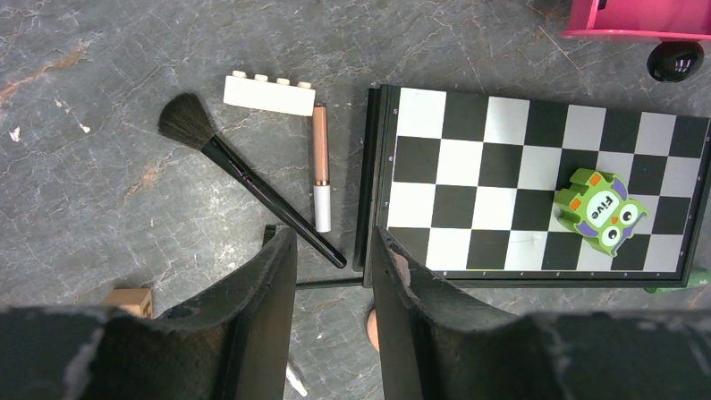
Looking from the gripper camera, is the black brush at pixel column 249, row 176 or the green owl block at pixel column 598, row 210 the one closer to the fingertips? black brush
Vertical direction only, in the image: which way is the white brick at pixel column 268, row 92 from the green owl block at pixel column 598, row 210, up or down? up
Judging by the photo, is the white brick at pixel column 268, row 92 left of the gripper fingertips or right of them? left
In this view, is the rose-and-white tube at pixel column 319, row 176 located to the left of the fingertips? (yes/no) Yes.
